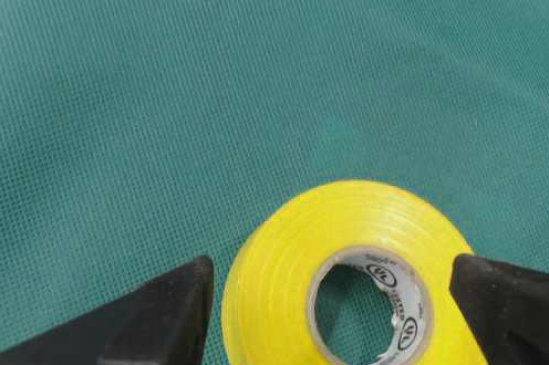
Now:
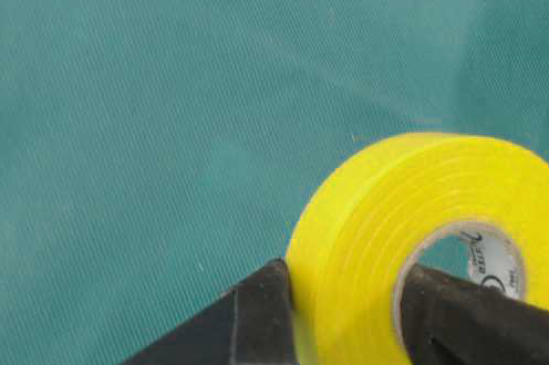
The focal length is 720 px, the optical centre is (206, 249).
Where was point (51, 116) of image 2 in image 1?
[151, 82]
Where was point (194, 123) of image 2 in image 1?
[303, 98]
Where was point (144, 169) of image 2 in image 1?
[248, 145]
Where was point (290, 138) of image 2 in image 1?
[407, 120]
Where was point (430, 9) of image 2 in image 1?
out of view
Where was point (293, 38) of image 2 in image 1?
[413, 12]
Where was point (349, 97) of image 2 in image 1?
[472, 79]
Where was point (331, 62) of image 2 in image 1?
[453, 40]
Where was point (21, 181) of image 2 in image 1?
[117, 150]
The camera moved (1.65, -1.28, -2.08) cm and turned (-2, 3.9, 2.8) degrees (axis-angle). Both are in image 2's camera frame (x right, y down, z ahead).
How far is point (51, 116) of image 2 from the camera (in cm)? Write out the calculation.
Match in image 1: (151, 82)
Lens distortion: small
Corrected for the turn = (151, 82) rotated by (2, -3.9, -2.8) degrees = (92, 58)
Parallax in y = 58 - 116 = -58 px
Pixels from centre = 58 - 249 = -191 px
Depth = (focal length * move down - pixels from centre * move ahead) / parallax = (720 * (-1.28) - (-191) * (-2.08)) / (-58) = (-921.6 - 397.28) / (-58) = -1318.88 / (-58) = 22.7 cm
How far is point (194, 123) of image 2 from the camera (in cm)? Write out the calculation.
Match in image 1: (303, 98)
Lens distortion: small
Corrected for the turn = (303, 98) rotated by (2, -3.9, -2.8) degrees = (246, 69)
Parallax in y = 69 - 123 = -54 px
Pixels from centre = 69 - 249 = -180 px
Depth = (focal length * move down - pixels from centre * move ahead) / parallax = (720 * (-1.28) - (-180) * (-2.08)) / (-54) = (-921.6 - 374.4) / (-54) = -1296 / (-54) = 24.0 cm
